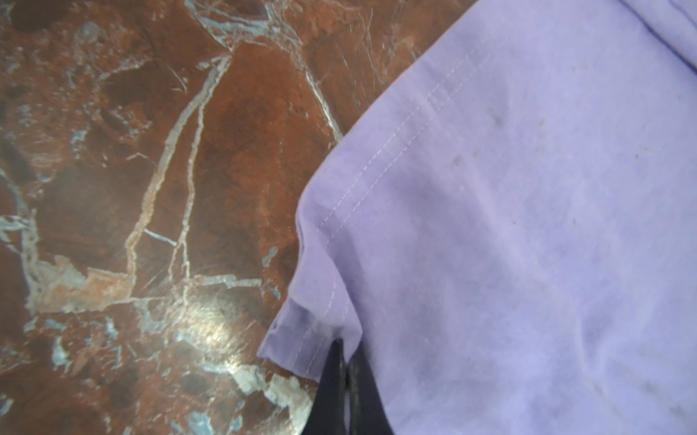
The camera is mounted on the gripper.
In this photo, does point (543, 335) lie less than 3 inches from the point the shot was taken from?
Nope

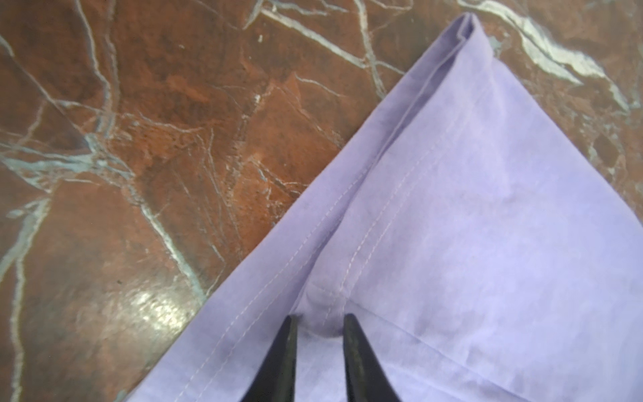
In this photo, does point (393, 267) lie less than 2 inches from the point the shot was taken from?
Nope

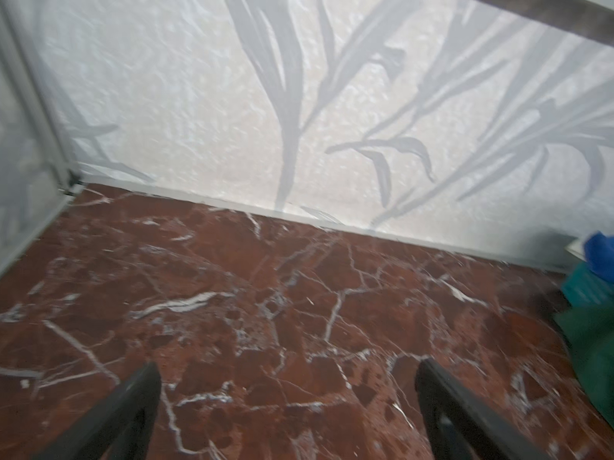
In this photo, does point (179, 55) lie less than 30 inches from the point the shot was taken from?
Yep

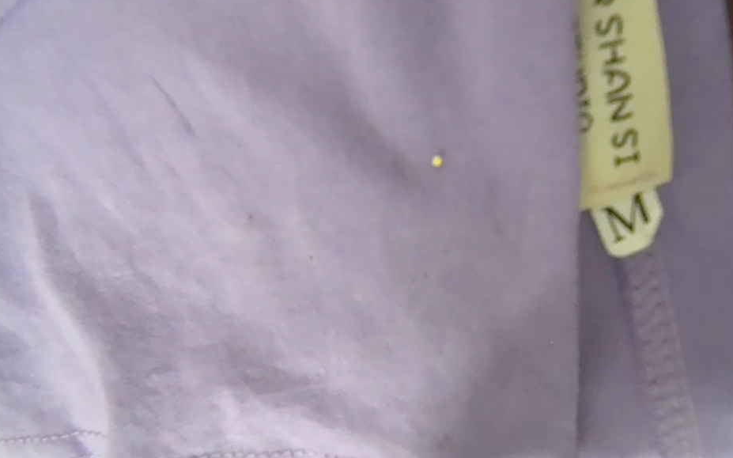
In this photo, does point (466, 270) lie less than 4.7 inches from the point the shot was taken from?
Yep

